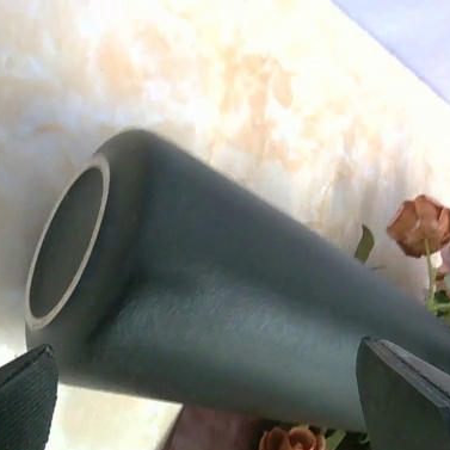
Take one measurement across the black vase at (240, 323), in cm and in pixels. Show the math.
Real size ≈ 8.3 cm
Endpoints: (191, 402), (303, 225)
Apparent size = √((303 − 191)² + (402 − 225)²) = 209 px
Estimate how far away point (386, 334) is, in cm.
23.0
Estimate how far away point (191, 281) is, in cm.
16.5
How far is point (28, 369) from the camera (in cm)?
12.3
